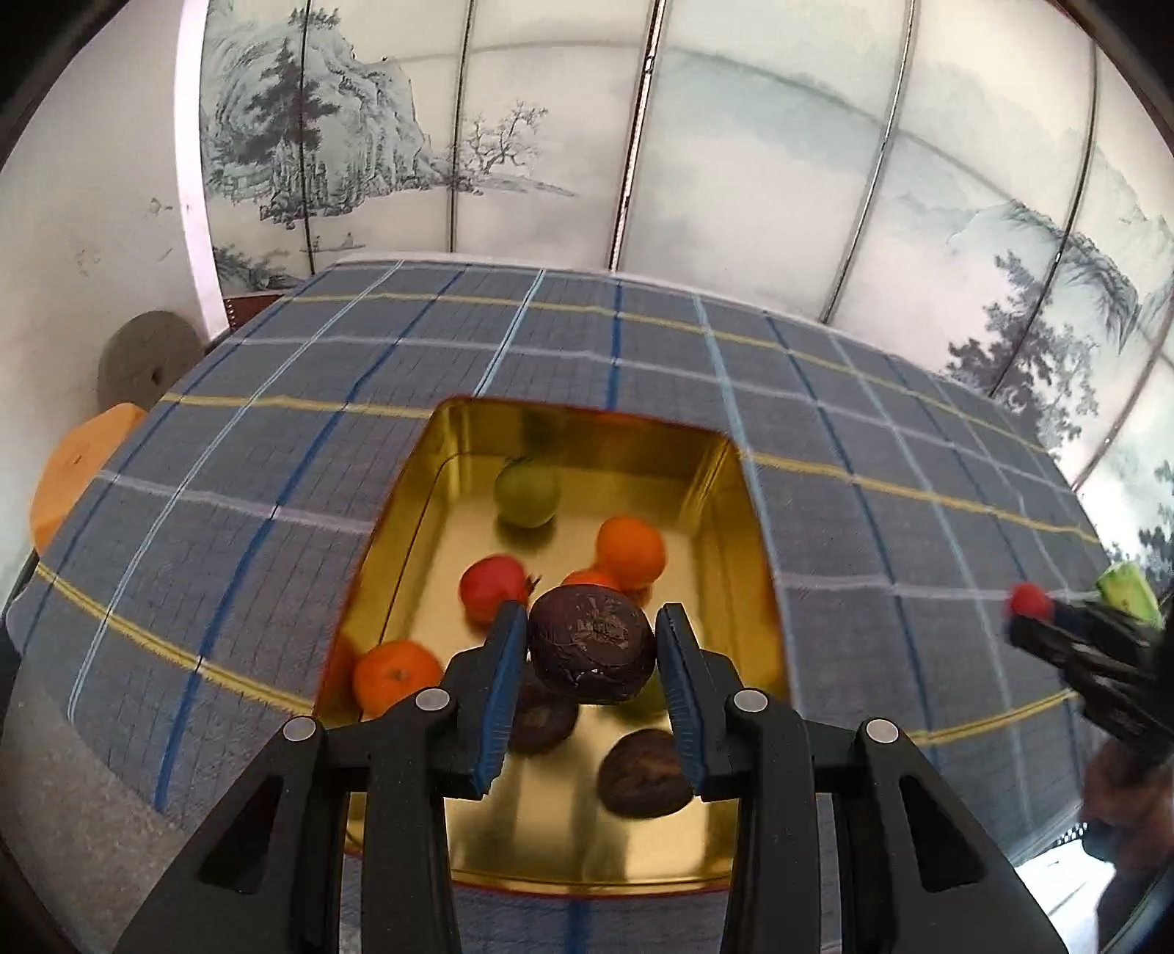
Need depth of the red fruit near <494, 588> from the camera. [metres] Approximately 0.195 m
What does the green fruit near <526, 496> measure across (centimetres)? Approximately 3.6 cm
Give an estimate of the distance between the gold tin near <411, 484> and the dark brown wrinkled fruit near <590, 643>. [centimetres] Approximately 14.5 cm
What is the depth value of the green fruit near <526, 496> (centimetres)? Approximately 23.7 cm
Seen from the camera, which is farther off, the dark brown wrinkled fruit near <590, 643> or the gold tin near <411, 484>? The gold tin
